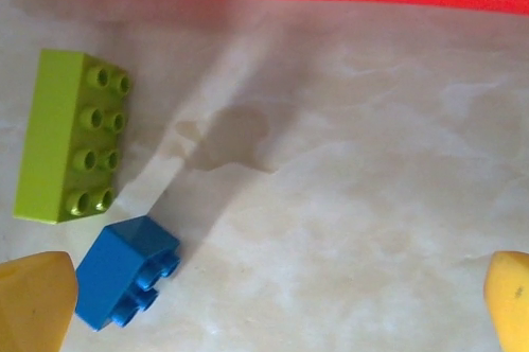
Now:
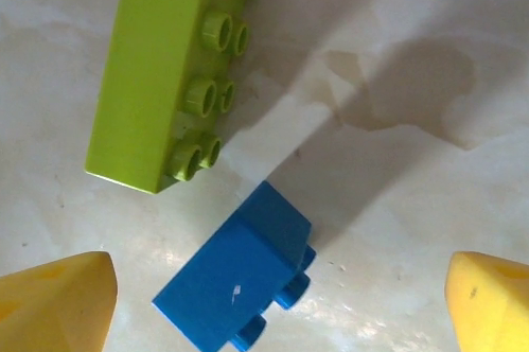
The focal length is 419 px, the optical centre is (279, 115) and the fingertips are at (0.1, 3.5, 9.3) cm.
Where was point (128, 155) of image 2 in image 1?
[38, 200]
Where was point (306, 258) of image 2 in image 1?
[167, 257]
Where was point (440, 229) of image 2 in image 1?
[264, 231]
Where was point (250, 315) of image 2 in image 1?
[119, 294]
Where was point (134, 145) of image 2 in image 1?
[42, 194]
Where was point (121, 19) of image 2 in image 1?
[32, 119]
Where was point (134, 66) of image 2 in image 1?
[40, 146]
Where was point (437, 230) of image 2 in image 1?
[262, 232]
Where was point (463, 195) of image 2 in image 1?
[274, 204]
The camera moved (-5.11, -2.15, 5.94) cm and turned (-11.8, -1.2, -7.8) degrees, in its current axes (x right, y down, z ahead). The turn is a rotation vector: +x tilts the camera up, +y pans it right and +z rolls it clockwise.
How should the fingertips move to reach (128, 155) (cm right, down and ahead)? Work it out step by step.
Same point in image 1: (38, 200)
Lens distortion: small
Without the rotation = (38, 200) rotated by (11.8, 1.2, 7.8) degrees = (49, 80)
Disparity in x = 49 - 128 = -79 px
Pixels from centre = 49 - 279 = -230 px
Depth = (focal length · move right - pixels from centre · move ahead) / disparity = (419 · (-5.11) - (-230) · 5.94) / (-79) = (-2141.09 - (-1366.2)) / (-79) = -774.89 / (-79) = 9.8 cm
Right of the camera = (x - centre x) · depth / focal length = (128 - 279) · 9.8 / 419 = -3.5 cm
Down from the camera = (y - centre y) · depth / focal length = (155 - 115) · 9.8 / 419 = 0.9 cm
From the fingertips = (right, down, depth) - fingertips = (-3.5, 0.9, 9.8) - (0.1, 3.5, 9.3) = (-3.6, -2.6, 0.5) cm
Between the fingers? no
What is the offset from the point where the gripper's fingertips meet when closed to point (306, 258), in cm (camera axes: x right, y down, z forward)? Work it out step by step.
Same point in image 1: (167, 257)
Lens distortion: small
Without the rotation = (167, 257) rotated by (11.8, 1.2, 7.8) degrees = (169, 151)
Disparity in x = 169 - 306 = -137 px
Pixels from centre = 169 - 279 = -110 px
Depth = (focal length · move right - pixels from centre · move ahead) / disparity = (419 · (-5.11) - (-110) · 5.94) / (-137) = (-2141.09 - (-653.4)) / (-137) = -1487.69 / (-137) = 10.9 cm
Right of the camera = (x - centre x) · depth / focal length = (306 - 279) · 10.9 / 419 = 0.7 cm
Down from the camera = (y - centre y) · depth / focal length = (258 - 115) · 10.9 / 419 = 3.7 cm
From the fingertips = (right, down, depth) - fingertips = (0.7, 3.7, 10.9) - (0.1, 3.5, 9.3) = (0.6, 0.2, 1.6) cm
Between the fingers? maybe
